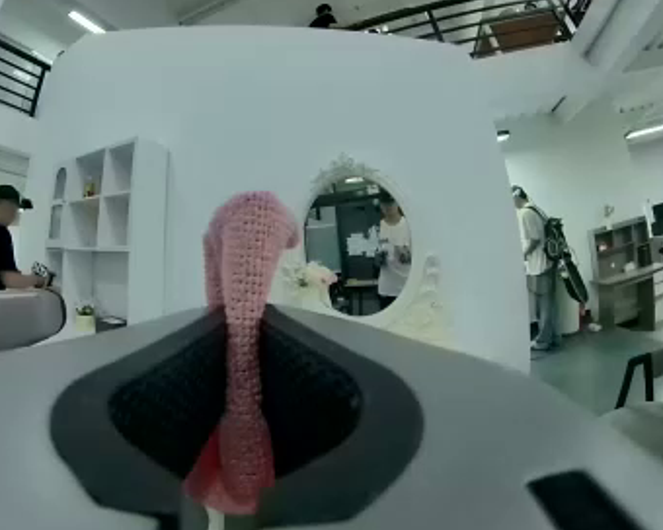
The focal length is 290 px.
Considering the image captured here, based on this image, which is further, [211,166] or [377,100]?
[211,166]

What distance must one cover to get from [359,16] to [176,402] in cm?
631.0

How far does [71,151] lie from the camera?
1.716m

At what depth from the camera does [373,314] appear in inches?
48.12

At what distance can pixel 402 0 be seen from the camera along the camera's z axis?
13.338 ft

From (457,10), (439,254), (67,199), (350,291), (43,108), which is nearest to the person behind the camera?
(439,254)

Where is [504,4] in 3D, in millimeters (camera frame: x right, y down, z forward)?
(2075, -2504, 2271)

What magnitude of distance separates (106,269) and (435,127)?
6.680ft

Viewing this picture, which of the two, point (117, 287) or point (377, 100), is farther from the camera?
point (117, 287)

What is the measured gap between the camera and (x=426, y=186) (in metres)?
1.150

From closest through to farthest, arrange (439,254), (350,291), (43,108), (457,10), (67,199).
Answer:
1. (439,254)
2. (350,291)
3. (67,199)
4. (43,108)
5. (457,10)

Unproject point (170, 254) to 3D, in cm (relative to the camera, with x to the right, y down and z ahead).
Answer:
(-86.8, -1.9, 148.0)

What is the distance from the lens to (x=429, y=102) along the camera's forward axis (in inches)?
44.23

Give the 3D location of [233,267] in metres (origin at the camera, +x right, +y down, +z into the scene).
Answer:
(-0.034, 0.002, 0.102)

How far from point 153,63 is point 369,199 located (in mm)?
1810

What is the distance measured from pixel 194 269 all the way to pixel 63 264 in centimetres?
97.9

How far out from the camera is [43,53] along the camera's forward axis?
2258mm

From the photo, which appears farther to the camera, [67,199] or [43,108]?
[43,108]

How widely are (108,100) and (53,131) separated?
38.80 inches

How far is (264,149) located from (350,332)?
136.3 centimetres

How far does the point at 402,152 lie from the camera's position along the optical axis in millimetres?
1160

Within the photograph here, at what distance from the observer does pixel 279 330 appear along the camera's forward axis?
9.9 centimetres

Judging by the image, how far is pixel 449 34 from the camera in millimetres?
2709
